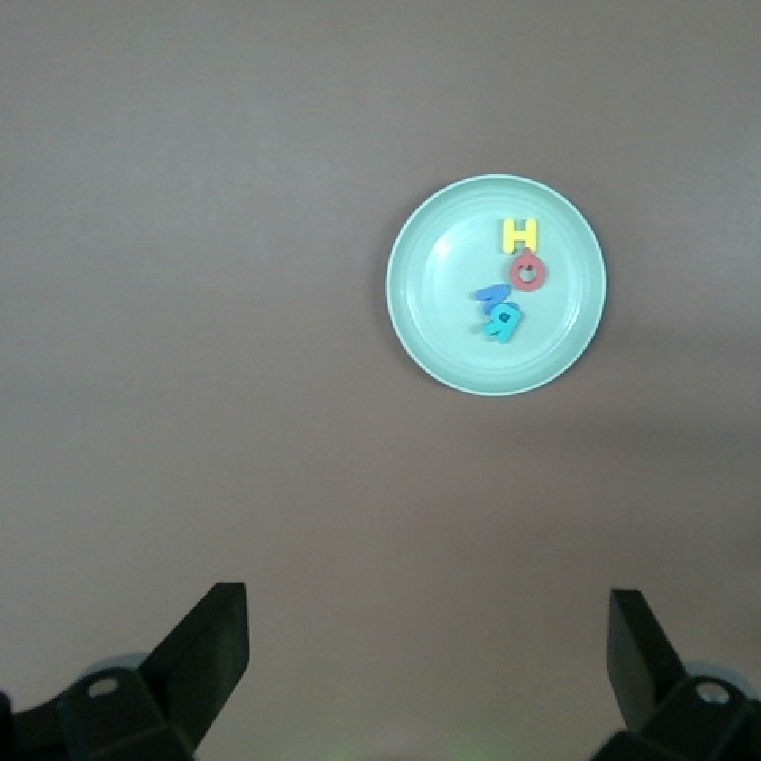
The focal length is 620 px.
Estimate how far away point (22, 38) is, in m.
0.530
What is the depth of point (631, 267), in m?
0.583
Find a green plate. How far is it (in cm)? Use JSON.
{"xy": [432, 340], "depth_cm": 58.3}
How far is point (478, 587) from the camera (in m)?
0.647
